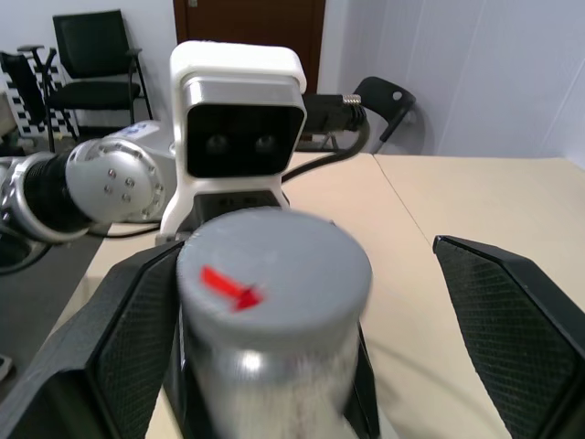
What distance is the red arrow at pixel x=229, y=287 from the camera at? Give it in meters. 0.075 meters.
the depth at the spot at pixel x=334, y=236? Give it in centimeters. 9.4 centimeters.
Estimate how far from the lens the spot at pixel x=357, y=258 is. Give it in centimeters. 8.8 centimeters.
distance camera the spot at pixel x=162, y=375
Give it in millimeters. 73 millimeters.
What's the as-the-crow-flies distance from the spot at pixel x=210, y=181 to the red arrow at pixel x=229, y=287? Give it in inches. 3.1 inches.
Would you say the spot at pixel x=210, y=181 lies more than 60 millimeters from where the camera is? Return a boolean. True
